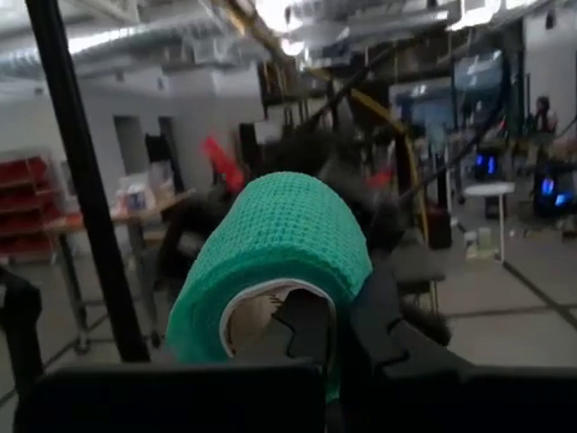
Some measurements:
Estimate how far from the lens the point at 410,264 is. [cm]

around 108.5 centimeters

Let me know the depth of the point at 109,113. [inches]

around 195.5 inches

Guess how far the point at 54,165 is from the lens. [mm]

around 4693 millimeters

